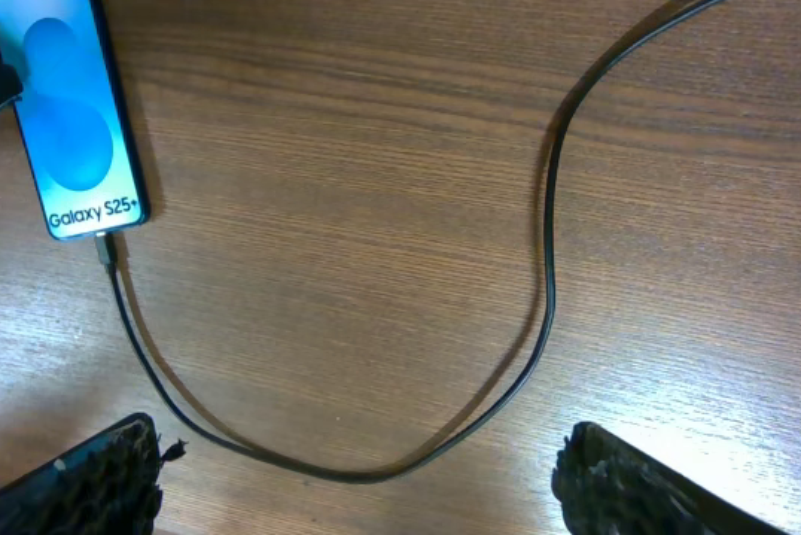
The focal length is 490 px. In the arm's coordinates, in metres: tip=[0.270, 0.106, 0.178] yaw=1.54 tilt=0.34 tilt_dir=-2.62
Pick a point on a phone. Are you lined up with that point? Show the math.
Phone: at (51, 35)
Going straight down, the gripper lands at: (428, 281)
Gap right in the picture ≈ -0.231 m
Gap up in the picture ≈ 0.145 m
Picture right, in the arm's axes = (cos(yaw), sin(yaw)) = (cos(1.54), sin(1.54)) = (0.031, 1.000)
Picture up, in the arm's axes = (-sin(yaw), cos(yaw)) = (-1.000, 0.031)
Move = gap right · picture right + gap up · picture up = -0.231 · (0.031, 1.000) + 0.145 · (-1.000, 0.031) = (-0.152, -0.227) m
New position = tip + move = (0.270, 0.106) + (-0.152, -0.227) = (0.118, -0.121) m
Distance to move = √((-0.152)² + (-0.227)²) = 0.273 m
Lined up (within 0.02 m)? 0.273 ≥ 0.02, so no
